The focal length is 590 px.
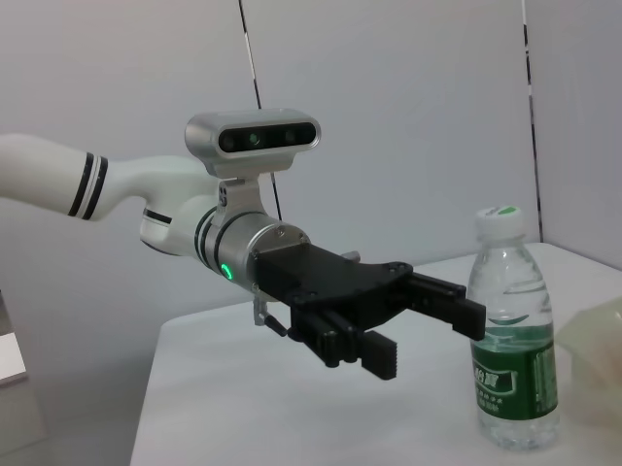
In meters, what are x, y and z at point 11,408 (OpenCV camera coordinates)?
(-0.460, 0.262, 0.893)

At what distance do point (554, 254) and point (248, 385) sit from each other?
1.643 ft

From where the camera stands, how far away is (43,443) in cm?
90.4

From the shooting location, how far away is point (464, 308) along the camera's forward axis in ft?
1.087

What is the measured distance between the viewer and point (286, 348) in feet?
2.262

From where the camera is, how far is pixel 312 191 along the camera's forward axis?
0.869m

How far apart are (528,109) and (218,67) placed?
18.14 inches

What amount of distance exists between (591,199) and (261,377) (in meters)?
0.501

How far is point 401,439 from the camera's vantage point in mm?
479

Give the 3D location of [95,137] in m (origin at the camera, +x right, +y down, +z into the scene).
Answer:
(-0.300, -0.132, 0.804)

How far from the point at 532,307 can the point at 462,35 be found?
553 millimetres

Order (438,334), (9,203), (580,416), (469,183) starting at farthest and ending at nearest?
(469,183), (9,203), (438,334), (580,416)

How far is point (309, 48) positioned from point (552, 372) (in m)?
0.562

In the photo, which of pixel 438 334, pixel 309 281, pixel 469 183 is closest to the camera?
pixel 309 281

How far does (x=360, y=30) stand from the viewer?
82.5cm

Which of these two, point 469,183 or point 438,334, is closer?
point 438,334

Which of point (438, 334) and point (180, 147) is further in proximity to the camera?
point (180, 147)

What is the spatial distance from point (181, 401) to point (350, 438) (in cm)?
19.9

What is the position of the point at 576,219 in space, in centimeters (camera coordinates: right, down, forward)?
(36.6, -2.1, 83.9)

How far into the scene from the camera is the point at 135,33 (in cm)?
77.8

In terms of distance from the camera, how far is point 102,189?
1.586ft

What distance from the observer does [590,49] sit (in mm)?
735
